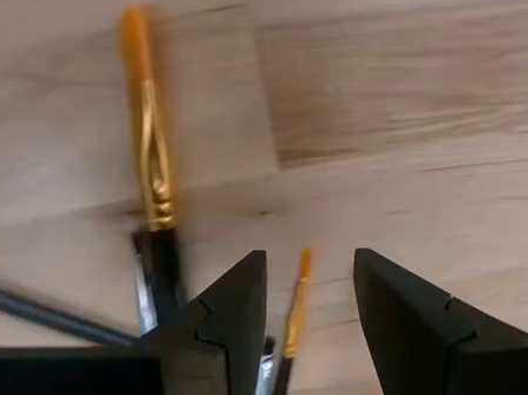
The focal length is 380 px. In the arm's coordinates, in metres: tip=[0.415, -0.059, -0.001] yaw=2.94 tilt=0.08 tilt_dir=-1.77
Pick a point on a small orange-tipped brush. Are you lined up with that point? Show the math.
Small orange-tipped brush: pixel (294, 303)
Spot straight below the gripper: (315, 250)
Error right in the image ≈ -0.007 m
Error up in the image ≈ -0.018 m
Image right, in the arm's axes = (cos(yaw), sin(yaw)) = (cos(2.94), sin(2.94)) = (-0.980, 0.200)
Image up, in the arm's axes = (-sin(yaw), cos(yaw)) = (-0.200, -0.980)
Move = error right * image right + error up * image up = -0.007 * (-0.980, 0.200) + (-0.018) * (-0.200, -0.980) = (0.010, 0.016) m
Target = tip + move = (0.415, -0.059) + (0.010, 0.016) = (0.425, -0.043) m
Length of the move = sqrt(0.010^2 + 0.016^2) = 0.019 m
Lined up (within 0.02 m)? 0.019 < 0.02, so yes
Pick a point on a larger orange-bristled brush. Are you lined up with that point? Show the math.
Larger orange-bristled brush: pixel (150, 125)
Spot straight below the gripper: (315, 250)
Error right in the image ≈ -0.045 m
Error up in the image ≈ 0.038 m
Image right, in the arm's axes = (cos(yaw), sin(yaw)) = (cos(2.94), sin(2.94)) = (-0.980, 0.200)
Image up, in the arm's axes = (-sin(yaw), cos(yaw)) = (-0.200, -0.980)
Move = error right * image right + error up * image up = -0.045 * (-0.980, 0.200) + 0.038 * (-0.200, -0.980) = (0.036, -0.046) m
Target = tip + move = (0.415, -0.059) + (0.036, -0.046) = (0.451, -0.105) m
Length of the move = sqrt(0.036^2 + (-0.046)^2) = 0.058 m
Lined up (within 0.02 m)? 0.058 >= 0.02, so no
